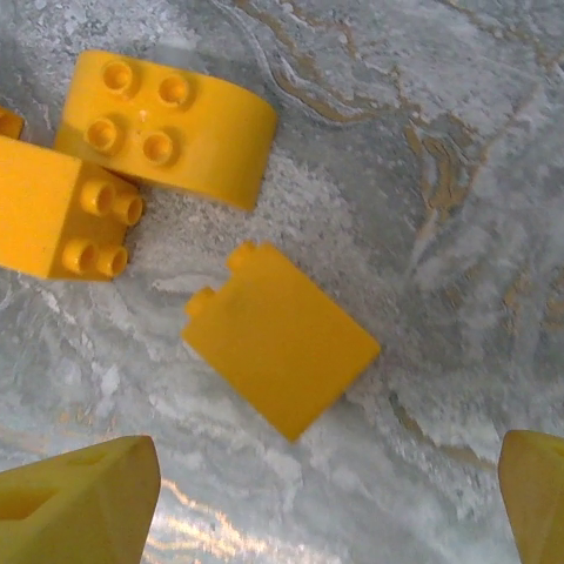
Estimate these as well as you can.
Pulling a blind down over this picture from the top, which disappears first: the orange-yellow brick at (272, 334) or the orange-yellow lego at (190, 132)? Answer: the orange-yellow lego
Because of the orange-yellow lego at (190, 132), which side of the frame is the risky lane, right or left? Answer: left
